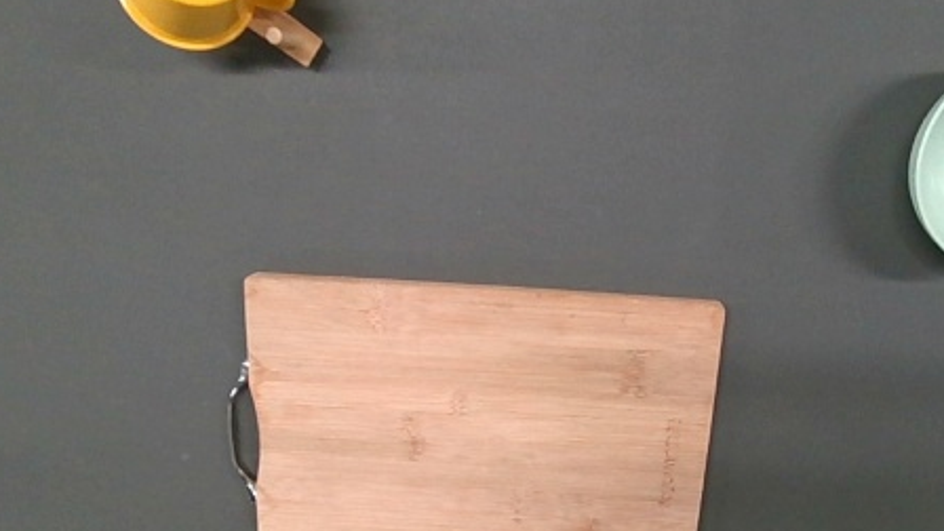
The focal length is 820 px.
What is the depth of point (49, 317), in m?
0.580
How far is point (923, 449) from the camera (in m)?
0.605
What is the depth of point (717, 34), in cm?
52.0
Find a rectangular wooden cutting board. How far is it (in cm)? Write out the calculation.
Position in the image: (479, 437)
Opposite edges: (257, 426), (707, 455)
Size in pixels = sqrt((707 - 257)^2 + (455 - 426)^2) = 451 px
True size: about 32.8 cm
Distance from the camera = focal length * true size / size in pixels = 820 * 32.8 / 451 = 59.6 cm
